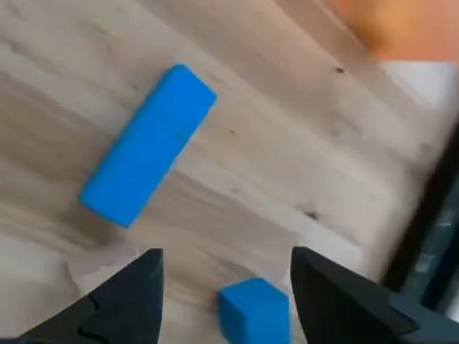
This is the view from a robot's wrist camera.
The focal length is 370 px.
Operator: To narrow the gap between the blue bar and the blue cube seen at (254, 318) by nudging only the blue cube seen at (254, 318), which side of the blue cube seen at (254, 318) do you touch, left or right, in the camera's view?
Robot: Right.
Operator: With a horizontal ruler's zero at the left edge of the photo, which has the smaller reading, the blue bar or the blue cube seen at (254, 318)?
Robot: The blue bar.
